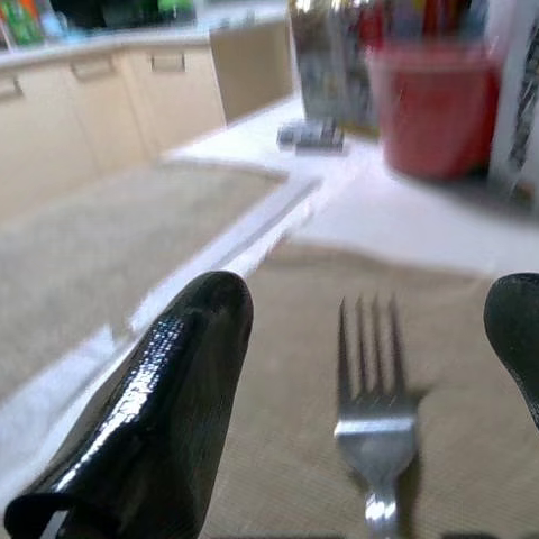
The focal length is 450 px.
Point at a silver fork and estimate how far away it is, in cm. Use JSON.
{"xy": [375, 431], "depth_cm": 14.6}
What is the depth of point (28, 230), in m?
0.30
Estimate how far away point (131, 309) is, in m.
0.22
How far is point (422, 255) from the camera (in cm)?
23.9
